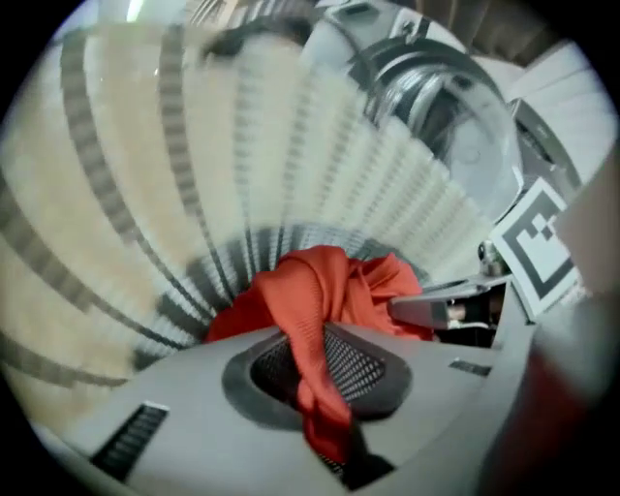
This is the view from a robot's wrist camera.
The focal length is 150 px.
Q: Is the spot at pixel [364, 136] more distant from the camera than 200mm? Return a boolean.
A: false
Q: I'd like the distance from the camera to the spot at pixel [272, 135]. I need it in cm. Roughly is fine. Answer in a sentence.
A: From the viewpoint of this photo, the spot at pixel [272, 135] is 8cm away.
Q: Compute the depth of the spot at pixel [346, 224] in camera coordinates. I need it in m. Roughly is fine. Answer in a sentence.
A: The depth of the spot at pixel [346, 224] is 0.19m.
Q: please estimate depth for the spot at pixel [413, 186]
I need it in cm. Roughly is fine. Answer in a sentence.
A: The spot at pixel [413, 186] appears at a camera distance of 15cm.
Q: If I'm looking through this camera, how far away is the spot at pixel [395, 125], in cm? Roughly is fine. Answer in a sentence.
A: The spot at pixel [395, 125] sits 11cm from the camera.
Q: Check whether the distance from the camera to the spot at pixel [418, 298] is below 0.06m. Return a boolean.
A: false
